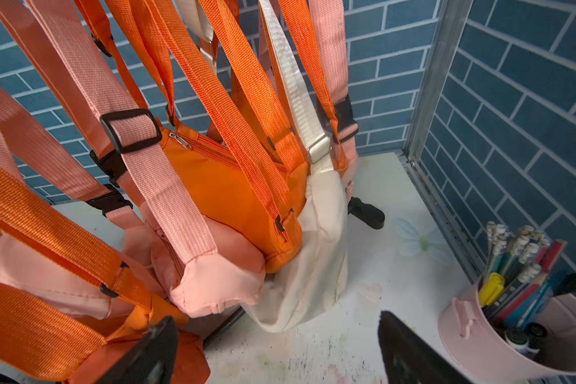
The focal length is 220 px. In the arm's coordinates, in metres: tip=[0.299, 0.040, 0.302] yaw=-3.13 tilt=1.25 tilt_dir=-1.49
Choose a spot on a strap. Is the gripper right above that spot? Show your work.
Strap: pixel (22, 339)
Going straight down, the gripper lands: below the image
Gap right in the image: about -0.194 m
Gap up in the image: about 0.010 m
Image right, in the arm's axes = (cos(yaw), sin(yaw)) = (cos(-3.13), sin(-3.13)) = (-1.000, -0.012)
Image up, in the arm's axes = (-sin(yaw), cos(yaw)) = (0.012, -1.000)
Move = gap right * image right + gap up * image up = -0.194 * (-1.000, -0.012) + 0.010 * (0.012, -1.000) = (0.194, -0.008) m
Goal = tip + move = (0.299, 0.040) + (0.194, -0.008) = (0.493, 0.032) m
Distance to move = sqrt(0.194^2 + (-0.008)^2) = 0.194 m
Lined up (within 0.02 m)? 0.194 >= 0.02, so no
